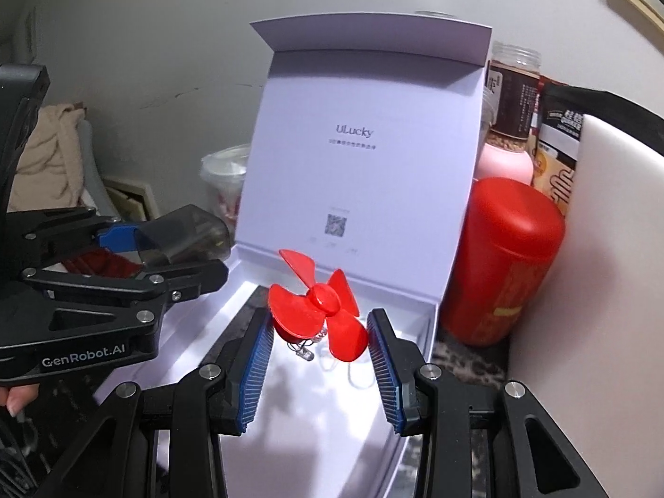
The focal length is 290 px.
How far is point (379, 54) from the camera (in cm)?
23.5
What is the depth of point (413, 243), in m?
0.243
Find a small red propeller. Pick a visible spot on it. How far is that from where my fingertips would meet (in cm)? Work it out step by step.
Where the fingertips would meet: pixel (323, 318), depth ≈ 12.9 cm
Small red propeller: pixel (298, 315), depth ≈ 10.8 cm
Ahead = object depth - fingertip depth = 10.8 - 12.9 = -2.1 cm
Right of the fingertips ≈ -1.0 cm
Down from the fingertips ≈ -0.7 cm
Straight-line distance = √(ahead² + right² + down²) = √((-2.1)² + (-1.0)² + (-0.7)²) = 2.4 cm
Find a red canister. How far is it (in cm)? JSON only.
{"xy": [513, 228], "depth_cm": 18.3}
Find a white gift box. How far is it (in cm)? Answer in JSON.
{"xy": [361, 162], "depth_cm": 25.2}
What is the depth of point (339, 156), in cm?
26.0
